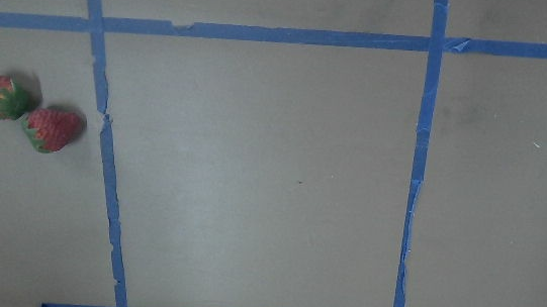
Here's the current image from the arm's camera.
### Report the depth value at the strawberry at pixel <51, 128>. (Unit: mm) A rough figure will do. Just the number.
339

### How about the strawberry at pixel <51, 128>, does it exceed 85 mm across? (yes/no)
no

